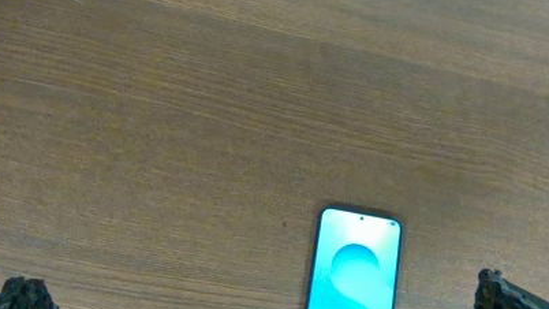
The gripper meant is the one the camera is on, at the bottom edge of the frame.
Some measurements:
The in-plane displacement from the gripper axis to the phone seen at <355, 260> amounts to 7.7 cm right and 18.7 cm down.
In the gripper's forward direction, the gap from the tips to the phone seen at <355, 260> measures 23.2 cm.
